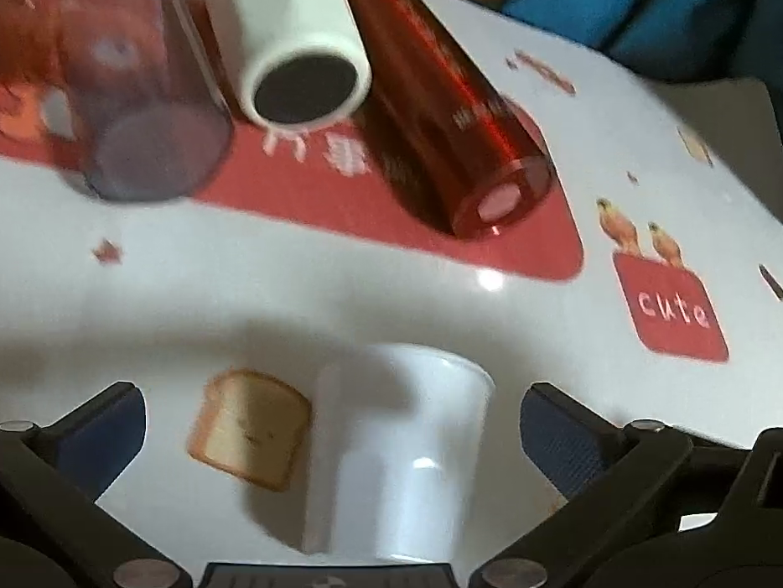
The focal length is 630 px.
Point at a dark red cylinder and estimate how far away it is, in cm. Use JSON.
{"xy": [488, 171], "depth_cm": 29.4}
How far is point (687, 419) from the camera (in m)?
0.305
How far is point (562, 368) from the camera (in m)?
0.296
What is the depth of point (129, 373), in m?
0.217
